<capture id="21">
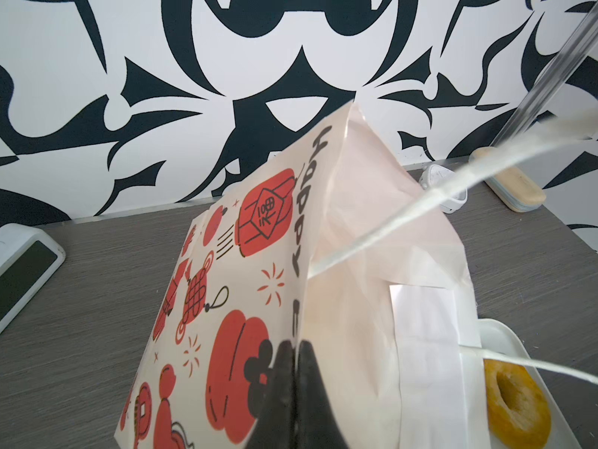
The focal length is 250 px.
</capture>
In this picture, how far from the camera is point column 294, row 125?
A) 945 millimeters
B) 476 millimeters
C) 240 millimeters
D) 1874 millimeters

B) 476 millimeters

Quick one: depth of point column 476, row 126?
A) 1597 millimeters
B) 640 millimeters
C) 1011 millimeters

B) 640 millimeters

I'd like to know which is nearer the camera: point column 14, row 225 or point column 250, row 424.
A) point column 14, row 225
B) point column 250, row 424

B) point column 250, row 424

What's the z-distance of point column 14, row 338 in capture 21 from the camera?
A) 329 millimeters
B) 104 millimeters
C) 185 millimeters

A) 329 millimeters

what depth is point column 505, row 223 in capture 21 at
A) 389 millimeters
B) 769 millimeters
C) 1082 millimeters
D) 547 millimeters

D) 547 millimeters

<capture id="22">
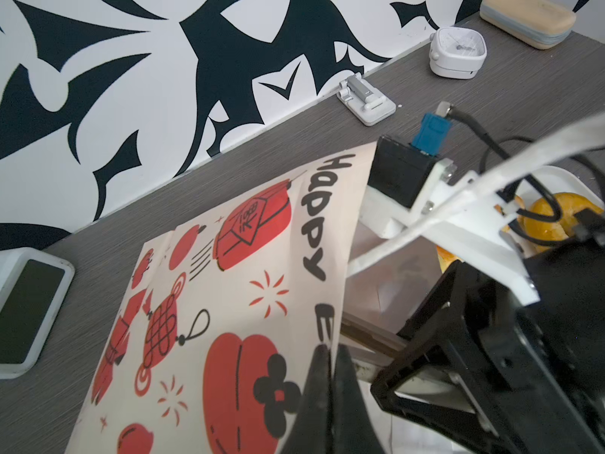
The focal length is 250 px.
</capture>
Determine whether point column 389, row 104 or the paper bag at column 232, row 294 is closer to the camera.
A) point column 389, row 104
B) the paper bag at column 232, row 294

B) the paper bag at column 232, row 294

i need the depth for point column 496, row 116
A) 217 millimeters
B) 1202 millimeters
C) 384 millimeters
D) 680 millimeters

C) 384 millimeters

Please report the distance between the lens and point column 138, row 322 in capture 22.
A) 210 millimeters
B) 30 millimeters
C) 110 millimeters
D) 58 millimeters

A) 210 millimeters

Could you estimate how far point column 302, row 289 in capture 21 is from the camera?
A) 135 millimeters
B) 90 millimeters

B) 90 millimeters

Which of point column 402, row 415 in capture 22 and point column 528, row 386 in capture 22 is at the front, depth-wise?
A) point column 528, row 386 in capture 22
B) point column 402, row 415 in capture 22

A) point column 528, row 386 in capture 22

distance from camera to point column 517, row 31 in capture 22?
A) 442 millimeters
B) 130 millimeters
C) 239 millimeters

A) 442 millimeters

